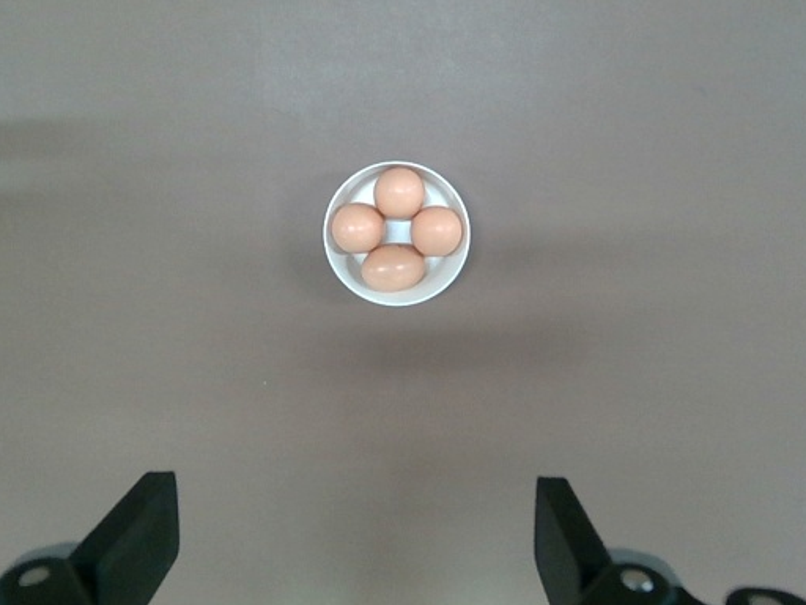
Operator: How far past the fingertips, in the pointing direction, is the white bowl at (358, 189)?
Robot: The approach depth from the fingertips to the white bowl at (358, 189) is about 370 mm.
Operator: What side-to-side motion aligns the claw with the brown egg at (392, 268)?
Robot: The side-to-side move that centers the gripper on the brown egg at (392, 268) is 6 mm to the right.
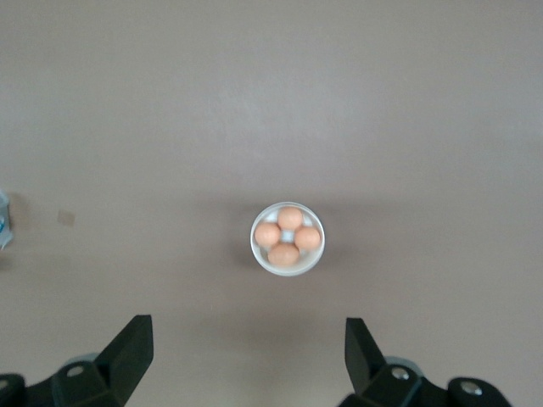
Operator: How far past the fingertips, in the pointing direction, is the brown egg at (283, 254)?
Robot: The approach depth from the fingertips to the brown egg at (283, 254) is about 369 mm.
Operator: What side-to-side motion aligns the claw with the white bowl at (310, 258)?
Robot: The side-to-side move that centers the gripper on the white bowl at (310, 258) is 75 mm to the right.
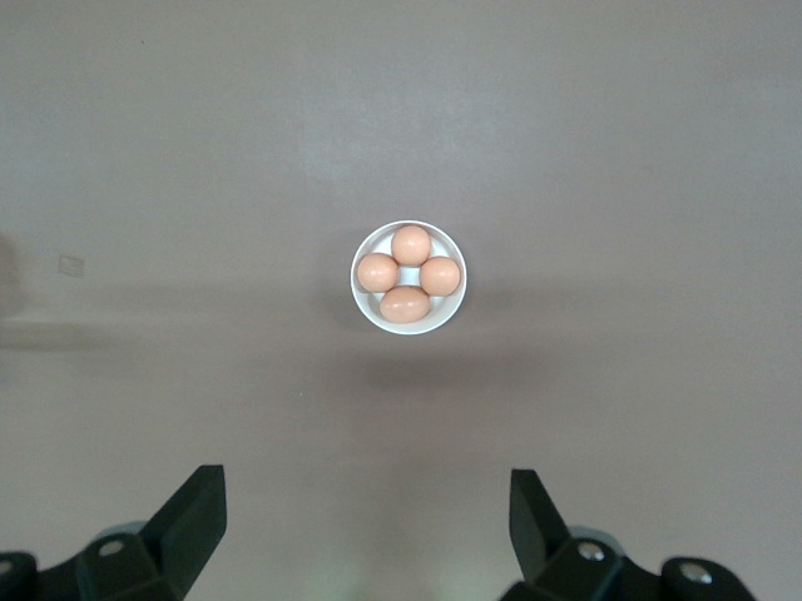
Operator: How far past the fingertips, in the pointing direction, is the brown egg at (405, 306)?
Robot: The approach depth from the fingertips to the brown egg at (405, 306) is about 349 mm.
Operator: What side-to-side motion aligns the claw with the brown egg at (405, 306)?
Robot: The side-to-side move that centers the gripper on the brown egg at (405, 306) is 15 mm to the right.
